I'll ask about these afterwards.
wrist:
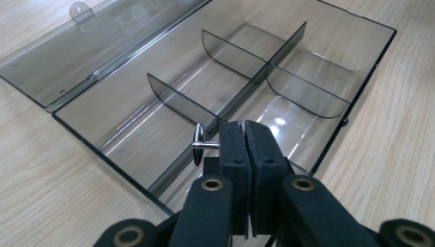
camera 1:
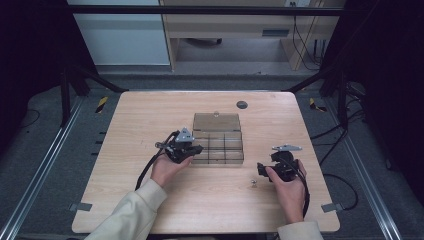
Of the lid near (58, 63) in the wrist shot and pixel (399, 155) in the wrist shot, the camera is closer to pixel (399, 155) in the wrist shot.
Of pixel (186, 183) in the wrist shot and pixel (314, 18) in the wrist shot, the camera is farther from pixel (314, 18) in the wrist shot.
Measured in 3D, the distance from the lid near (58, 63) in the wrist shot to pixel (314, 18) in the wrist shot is 8.3 inches.
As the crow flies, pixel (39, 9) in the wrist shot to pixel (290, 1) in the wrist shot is 9.5 inches.
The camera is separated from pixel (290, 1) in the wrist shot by 8.1 inches.
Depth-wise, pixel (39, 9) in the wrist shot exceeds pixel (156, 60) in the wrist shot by 3.1 inches.
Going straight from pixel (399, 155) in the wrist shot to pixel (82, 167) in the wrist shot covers 8.2 inches.
